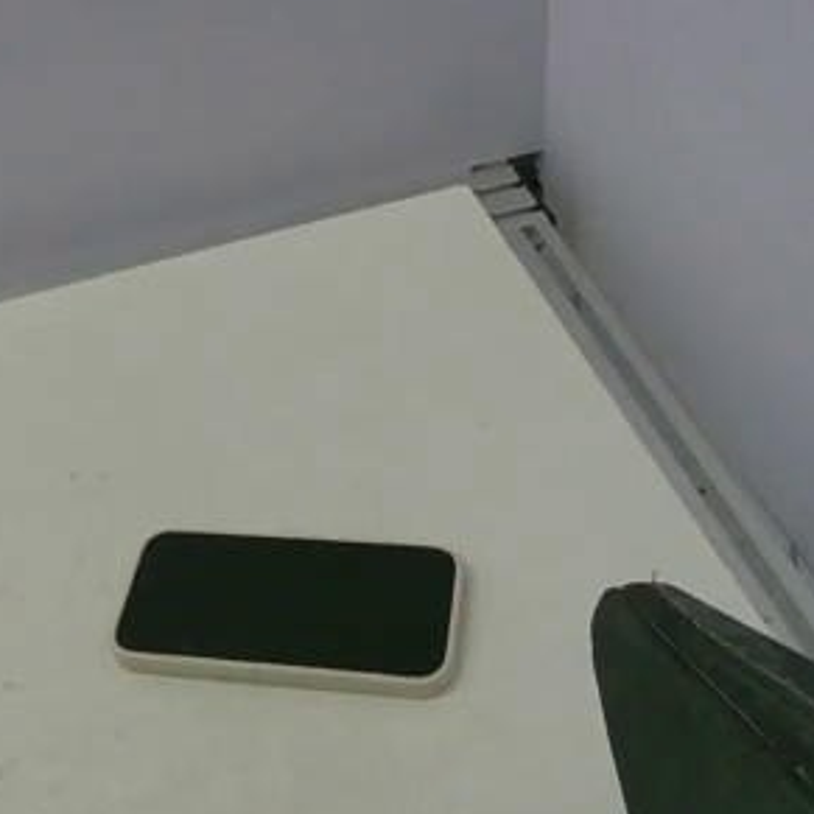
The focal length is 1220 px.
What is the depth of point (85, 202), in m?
0.76
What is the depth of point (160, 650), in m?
0.53
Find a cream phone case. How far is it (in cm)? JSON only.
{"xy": [295, 611], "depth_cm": 53.5}
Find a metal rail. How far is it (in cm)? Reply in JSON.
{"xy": [667, 420], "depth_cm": 61.3}
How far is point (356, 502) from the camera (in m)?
0.59
